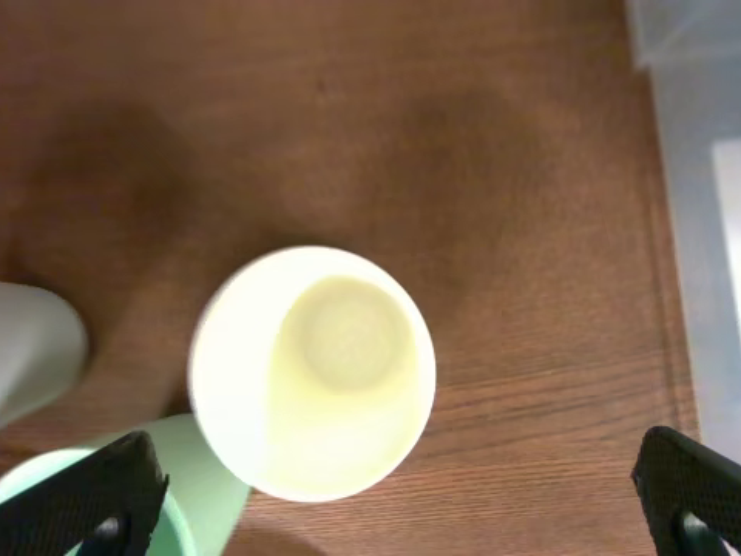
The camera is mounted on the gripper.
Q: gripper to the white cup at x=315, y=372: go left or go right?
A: left
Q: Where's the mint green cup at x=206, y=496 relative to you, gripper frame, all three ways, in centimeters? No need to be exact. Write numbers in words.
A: left: seven centimetres; down: eight centimetres; forward: six centimetres
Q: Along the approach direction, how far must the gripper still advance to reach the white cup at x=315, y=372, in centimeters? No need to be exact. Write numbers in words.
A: twelve centimetres
